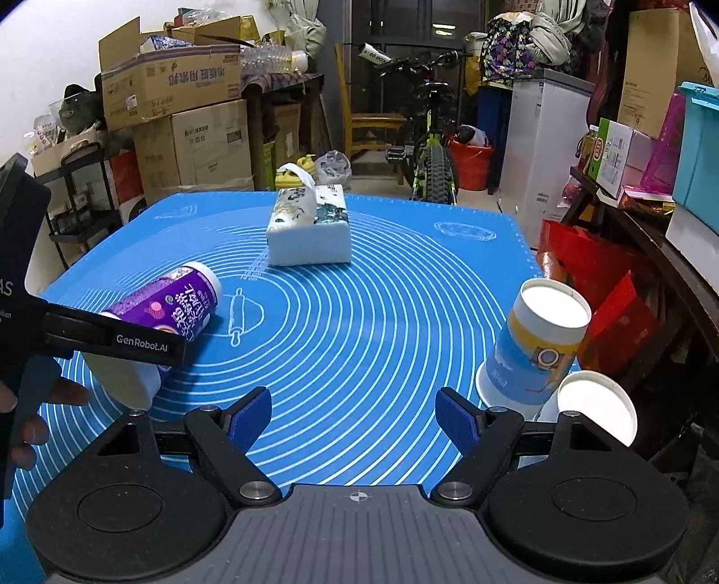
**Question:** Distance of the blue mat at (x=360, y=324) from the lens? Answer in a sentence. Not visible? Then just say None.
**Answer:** I'd estimate 30 cm.

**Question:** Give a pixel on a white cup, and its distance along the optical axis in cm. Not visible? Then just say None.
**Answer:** (x=593, y=409), 13 cm

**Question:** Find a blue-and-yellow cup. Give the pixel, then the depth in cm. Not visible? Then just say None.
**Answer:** (x=535, y=342), 18 cm

